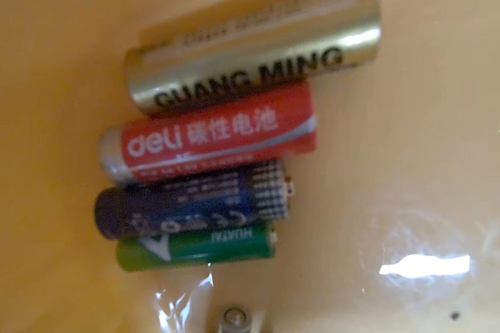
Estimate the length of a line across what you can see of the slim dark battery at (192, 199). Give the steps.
Physical size ≈ 1.1 cm
Endpoints: (189, 177), (198, 229)
Apparent size = √((198 - 189)² + (229 - 177)²) = 53 px
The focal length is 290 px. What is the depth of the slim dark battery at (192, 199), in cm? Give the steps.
Distance = focal length × physical size / apparent size = 290 × 1.1 / 53 = 6.0 cm
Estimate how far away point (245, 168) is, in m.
0.060
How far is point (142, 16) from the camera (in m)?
0.062
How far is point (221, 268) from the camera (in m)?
0.082
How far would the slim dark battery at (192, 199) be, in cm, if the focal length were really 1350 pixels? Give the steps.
Distance = focal length × physical size / apparent size = 1350 × 1.1 / 53 = 28.0 cm
